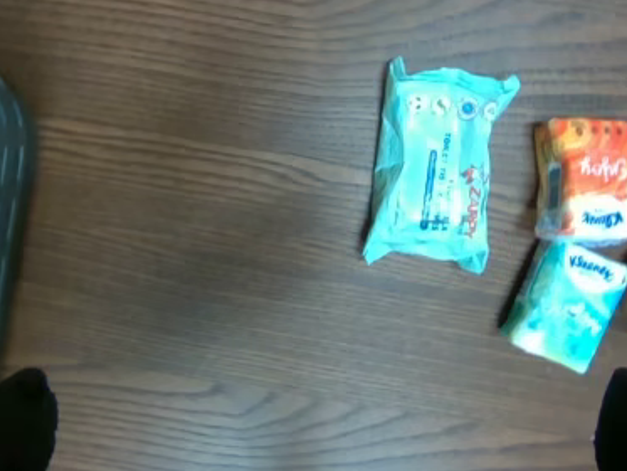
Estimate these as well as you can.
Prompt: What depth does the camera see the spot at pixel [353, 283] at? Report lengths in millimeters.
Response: ~373 millimeters

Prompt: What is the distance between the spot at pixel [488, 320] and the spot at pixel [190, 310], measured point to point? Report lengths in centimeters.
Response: ~20.3 centimeters

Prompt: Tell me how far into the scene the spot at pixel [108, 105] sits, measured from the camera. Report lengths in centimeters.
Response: ~35.0 centimeters

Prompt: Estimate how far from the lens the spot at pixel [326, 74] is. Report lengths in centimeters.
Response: ~35.1 centimeters

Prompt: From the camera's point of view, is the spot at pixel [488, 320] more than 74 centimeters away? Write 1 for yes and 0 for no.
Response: 0

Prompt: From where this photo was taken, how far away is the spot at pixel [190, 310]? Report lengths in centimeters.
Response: ~37.3 centimeters

